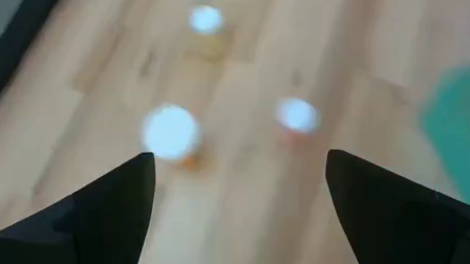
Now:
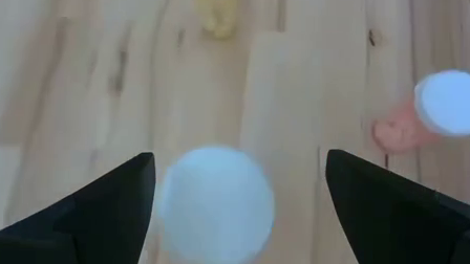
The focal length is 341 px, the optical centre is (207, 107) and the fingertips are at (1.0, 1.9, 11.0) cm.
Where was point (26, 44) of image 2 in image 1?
[99, 37]
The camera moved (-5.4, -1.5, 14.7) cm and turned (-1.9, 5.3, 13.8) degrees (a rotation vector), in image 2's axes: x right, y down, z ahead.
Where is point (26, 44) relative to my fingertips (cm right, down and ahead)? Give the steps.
Same point in image 1: (99, 37)
Lens distortion: small
With the camera's turn undone = (99, 37) rotated by (1.9, -5.3, -13.8) degrees = (47, 55)
Disparity in x = 47 − 26 = 21 px
Pixels from centre = 47 − 207 = -160 px
Depth = (focal length × move right − pixels from centre × move ahead) ÷ disparity = (341 × (-5.4) − (-160) × 14.7) ÷ 21 = (-1841.4 − (-2352)) ÷ 21 = 510.6 ÷ 21 = 24.3 cm
Right of the camera = (x − centre x) × depth ÷ focal length = (26 − 207) × 24.3 ÷ 341 = -12.9 cm
Down from the camera = (y − centre y) × depth ÷ focal length = (44 − 107) × 24.3 ÷ 341 = -4.5 cm
Offset = (right, down, depth) − fingertips = (-12.9, -4.5, 24.3) − (1.0, 1.9, 11.0) = (-13.9, -6.4, 13.3) cm
Would the fingertips close on that exact spot? no
